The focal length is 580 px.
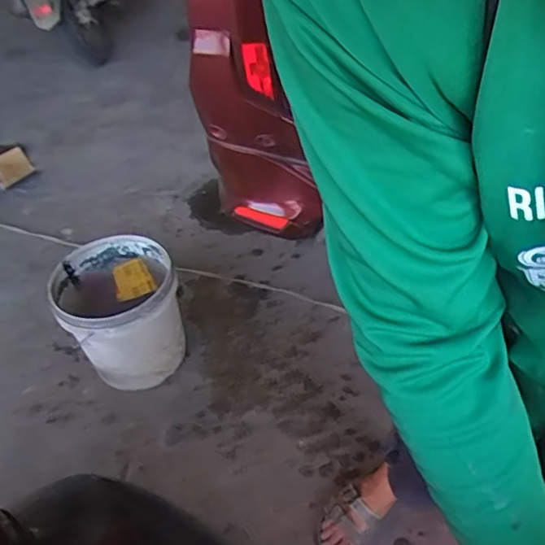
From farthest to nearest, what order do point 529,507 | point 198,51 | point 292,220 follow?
point 292,220, point 198,51, point 529,507

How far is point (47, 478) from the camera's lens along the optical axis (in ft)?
4.440

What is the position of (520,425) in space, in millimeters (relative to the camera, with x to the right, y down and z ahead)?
(159, 98, 371)

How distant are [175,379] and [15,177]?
4.122 feet

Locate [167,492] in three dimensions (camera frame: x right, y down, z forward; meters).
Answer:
(-0.234, 0.490, 1.287)

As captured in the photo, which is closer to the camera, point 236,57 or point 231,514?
point 236,57

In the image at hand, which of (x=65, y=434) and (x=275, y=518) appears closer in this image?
(x=275, y=518)

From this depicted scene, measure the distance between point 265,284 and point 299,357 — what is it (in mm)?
295

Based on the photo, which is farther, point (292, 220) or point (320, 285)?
point (320, 285)

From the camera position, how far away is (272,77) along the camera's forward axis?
1.062 m

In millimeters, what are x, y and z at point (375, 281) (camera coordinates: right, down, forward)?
(61, 6, 341)

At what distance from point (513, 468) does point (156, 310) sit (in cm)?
107.2

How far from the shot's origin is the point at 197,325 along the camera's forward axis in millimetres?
1656

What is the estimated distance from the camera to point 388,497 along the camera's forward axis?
47.13 inches

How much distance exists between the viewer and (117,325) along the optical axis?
1315 mm

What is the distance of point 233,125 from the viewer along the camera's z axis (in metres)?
1.182

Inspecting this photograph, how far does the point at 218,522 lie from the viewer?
48.79 inches

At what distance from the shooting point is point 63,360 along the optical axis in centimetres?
161.0

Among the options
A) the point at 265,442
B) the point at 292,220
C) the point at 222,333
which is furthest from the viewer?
the point at 222,333

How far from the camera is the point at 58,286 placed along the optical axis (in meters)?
1.452

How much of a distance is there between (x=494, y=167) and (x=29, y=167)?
234.1cm

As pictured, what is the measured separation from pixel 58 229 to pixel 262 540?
4.185ft

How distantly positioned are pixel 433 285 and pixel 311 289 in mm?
1381
